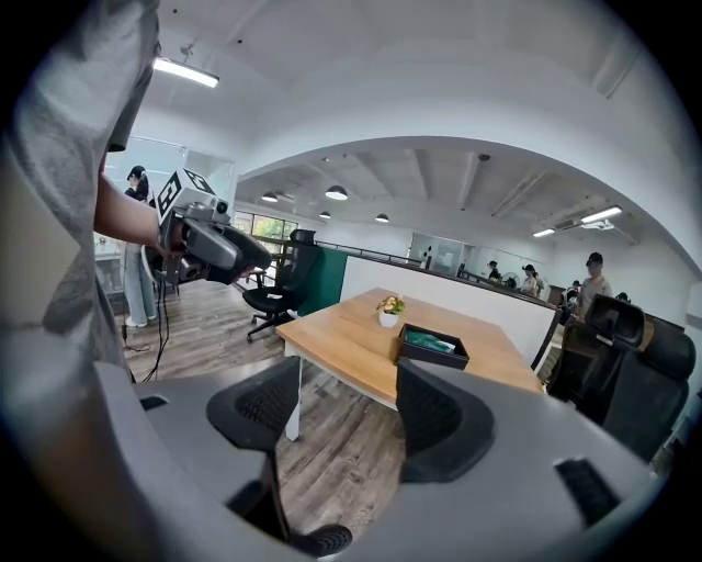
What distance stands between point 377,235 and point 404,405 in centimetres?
675.6

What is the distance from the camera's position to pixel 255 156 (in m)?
2.397

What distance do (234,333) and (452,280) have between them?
7.039 feet

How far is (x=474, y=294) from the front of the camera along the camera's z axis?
1070 mm

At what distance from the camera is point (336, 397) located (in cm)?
107.5

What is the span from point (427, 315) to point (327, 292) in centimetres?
105.7

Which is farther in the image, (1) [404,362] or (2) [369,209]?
(2) [369,209]

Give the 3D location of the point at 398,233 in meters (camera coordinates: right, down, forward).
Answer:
(1.798, -1.747, 6.229)

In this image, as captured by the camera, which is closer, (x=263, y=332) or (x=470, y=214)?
(x=263, y=332)

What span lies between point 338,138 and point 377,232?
5088 mm

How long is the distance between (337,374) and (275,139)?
326.2 cm

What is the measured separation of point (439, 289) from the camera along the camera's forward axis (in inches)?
47.16

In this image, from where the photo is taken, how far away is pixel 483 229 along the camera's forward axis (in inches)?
194.31

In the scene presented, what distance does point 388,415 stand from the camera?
38.24 inches

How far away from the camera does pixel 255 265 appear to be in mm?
214

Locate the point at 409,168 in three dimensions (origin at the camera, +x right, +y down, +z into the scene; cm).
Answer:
(158.5, -304.3, 399.3)

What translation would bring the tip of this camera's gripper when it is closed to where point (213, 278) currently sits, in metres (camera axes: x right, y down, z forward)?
(-0.210, -0.053, 0.108)

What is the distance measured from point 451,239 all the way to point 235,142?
6.876 meters

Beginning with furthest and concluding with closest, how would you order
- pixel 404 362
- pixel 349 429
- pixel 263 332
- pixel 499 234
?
pixel 499 234 > pixel 263 332 > pixel 349 429 > pixel 404 362

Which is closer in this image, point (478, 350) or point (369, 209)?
point (478, 350)

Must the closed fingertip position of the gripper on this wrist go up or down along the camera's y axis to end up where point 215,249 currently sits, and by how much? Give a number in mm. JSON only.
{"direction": "up", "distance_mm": 84}

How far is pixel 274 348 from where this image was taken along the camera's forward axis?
4.839 feet

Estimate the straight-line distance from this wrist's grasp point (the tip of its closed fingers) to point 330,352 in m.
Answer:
0.414

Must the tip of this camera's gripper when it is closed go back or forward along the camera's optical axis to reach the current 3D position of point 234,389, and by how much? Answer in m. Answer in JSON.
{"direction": "back", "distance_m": 0.063}

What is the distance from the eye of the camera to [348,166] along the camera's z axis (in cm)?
425.8

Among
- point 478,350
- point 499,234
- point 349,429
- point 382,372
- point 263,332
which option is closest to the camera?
point 382,372

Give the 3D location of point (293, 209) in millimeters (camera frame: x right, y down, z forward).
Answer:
(-2341, -2731, 6099)
